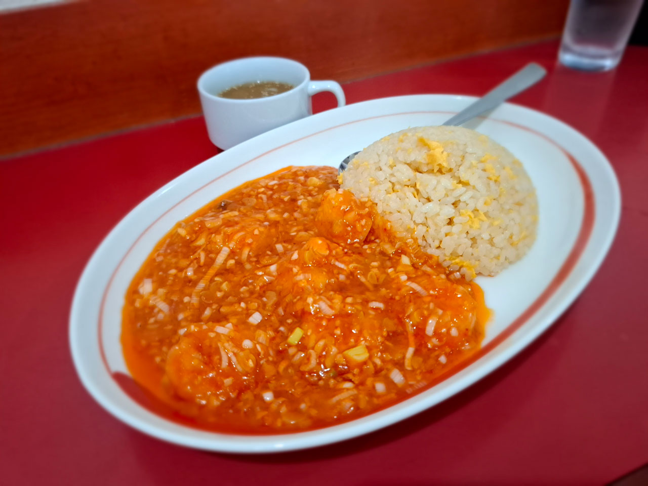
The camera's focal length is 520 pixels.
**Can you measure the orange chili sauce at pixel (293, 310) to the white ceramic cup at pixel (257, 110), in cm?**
approximately 13.2 centimeters

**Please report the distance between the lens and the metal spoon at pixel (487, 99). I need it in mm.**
approximately 334 millimeters

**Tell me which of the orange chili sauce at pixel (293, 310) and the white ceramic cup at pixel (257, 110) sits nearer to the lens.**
the orange chili sauce

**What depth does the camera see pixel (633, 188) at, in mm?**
approximately 289 millimeters

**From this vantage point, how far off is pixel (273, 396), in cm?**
approximately 21.4 centimeters

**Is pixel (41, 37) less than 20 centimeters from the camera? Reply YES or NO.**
NO

